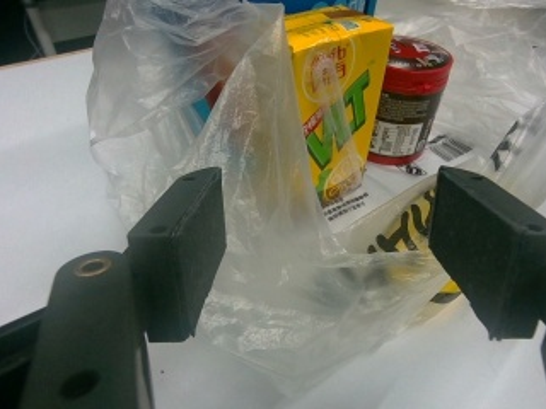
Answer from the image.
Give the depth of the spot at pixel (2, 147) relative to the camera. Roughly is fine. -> approximately 29cm
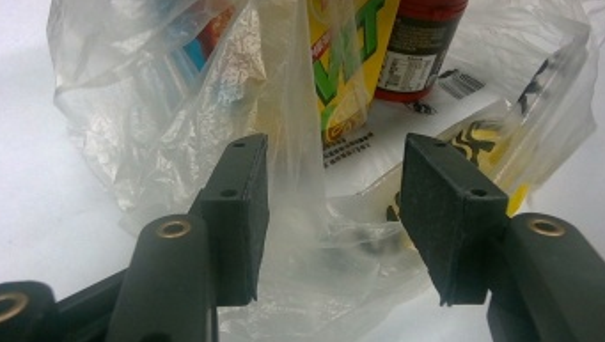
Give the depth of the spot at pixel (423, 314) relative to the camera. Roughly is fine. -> approximately 16cm
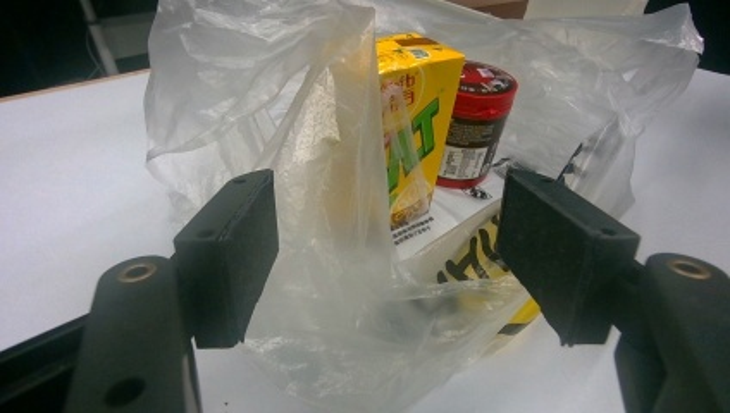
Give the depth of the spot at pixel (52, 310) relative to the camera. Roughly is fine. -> approximately 19cm
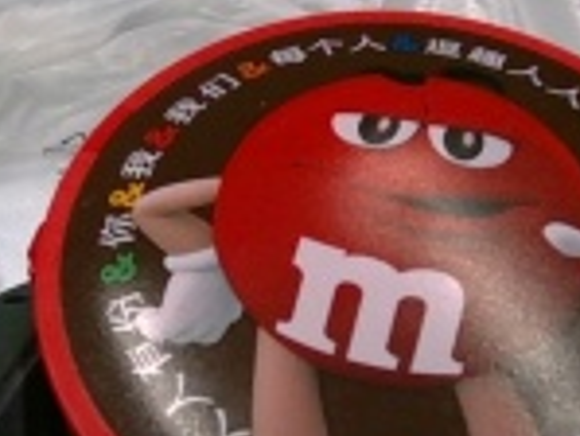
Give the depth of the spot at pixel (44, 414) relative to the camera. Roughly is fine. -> approximately 8cm
